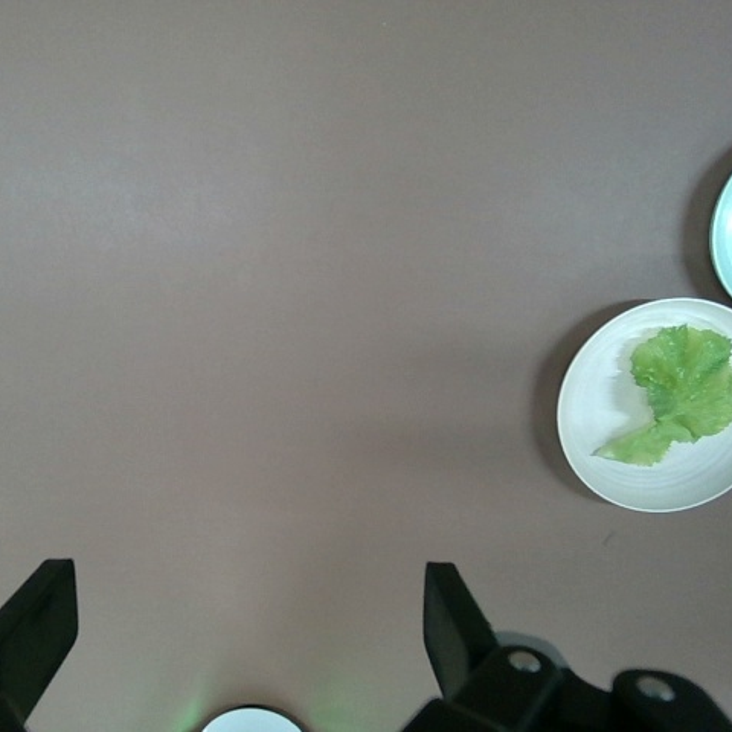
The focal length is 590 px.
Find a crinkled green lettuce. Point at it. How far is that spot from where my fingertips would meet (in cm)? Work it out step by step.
Where the fingertips would meet: pixel (249, 596), depth ~ 16.4 cm
Crinkled green lettuce: pixel (683, 369), depth ~ 60.6 cm
Forward = object depth - fingertip depth = 60.6 - 16.4 = 44.2 cm
Right of the fingertips ~ 42.1 cm
Down from the fingertips ~ -6.5 cm
Total distance = sqrt(forward**2 + right**2 + down**2) = sqrt(44.2**2 + 42.1**2 + (-6.5)**2) = 61.4 cm
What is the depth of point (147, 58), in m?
0.585
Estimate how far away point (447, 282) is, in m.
0.613
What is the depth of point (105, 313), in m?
0.632
